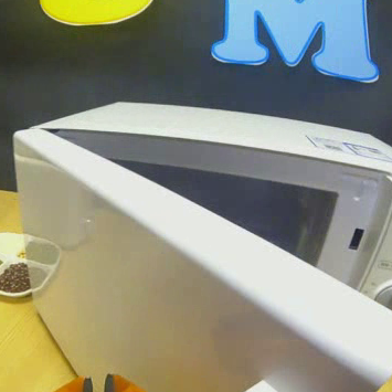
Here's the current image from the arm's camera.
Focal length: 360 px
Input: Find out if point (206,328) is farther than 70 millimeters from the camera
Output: Yes
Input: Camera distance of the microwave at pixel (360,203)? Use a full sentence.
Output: The distance between the lens and the microwave at pixel (360,203) is 291 millimeters.
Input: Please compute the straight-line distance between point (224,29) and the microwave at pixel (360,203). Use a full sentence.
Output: In the real scene, point (224,29) and the microwave at pixel (360,203) are separated by 543 millimeters, point to point.
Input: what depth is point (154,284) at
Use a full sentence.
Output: The depth at point (154,284) is 162 millimeters.
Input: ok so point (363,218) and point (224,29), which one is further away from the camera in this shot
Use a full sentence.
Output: Comparing how far point (363,218) and point (224,29) are from the camera, the farther is point (224,29).
